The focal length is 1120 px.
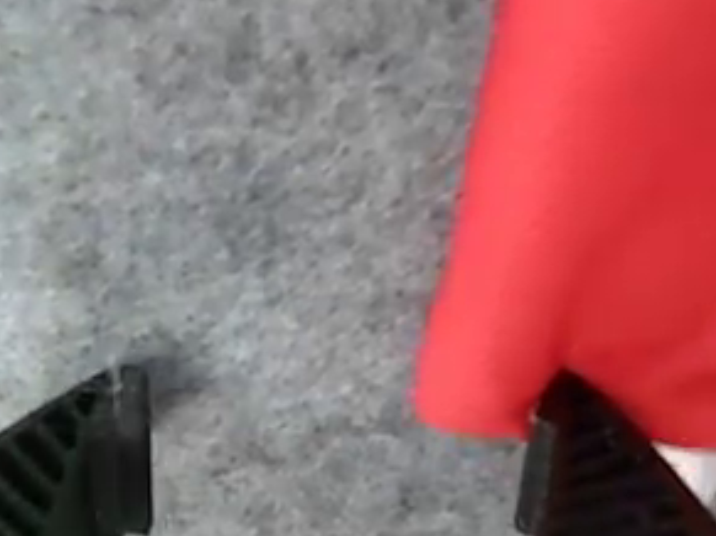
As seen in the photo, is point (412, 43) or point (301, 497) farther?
point (301, 497)

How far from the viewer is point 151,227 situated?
11.3 cm

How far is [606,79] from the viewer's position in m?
0.106

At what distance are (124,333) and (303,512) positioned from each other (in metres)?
0.032

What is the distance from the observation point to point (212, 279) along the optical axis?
11.7 cm

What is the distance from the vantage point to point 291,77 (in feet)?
0.356

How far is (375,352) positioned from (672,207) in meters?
0.034

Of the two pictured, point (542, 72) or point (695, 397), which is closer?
point (542, 72)

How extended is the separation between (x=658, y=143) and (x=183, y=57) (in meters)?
0.046

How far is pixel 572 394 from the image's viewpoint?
0.119 meters

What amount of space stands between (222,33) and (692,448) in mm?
69

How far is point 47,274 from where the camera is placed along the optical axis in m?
0.114

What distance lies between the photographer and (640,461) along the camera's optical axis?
10.8 cm

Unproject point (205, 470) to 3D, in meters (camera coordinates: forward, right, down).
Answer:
(0.128, -0.017, 0.023)

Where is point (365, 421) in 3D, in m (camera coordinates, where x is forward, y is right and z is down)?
(0.128, 0.001, 0.017)

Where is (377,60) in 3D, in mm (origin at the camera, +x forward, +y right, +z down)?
(109, 2, -20)

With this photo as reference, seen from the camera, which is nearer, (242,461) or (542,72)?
(542,72)

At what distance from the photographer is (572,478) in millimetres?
108

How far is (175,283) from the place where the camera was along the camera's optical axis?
117mm

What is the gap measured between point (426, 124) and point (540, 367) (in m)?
0.028

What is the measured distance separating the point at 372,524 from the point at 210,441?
0.023 meters
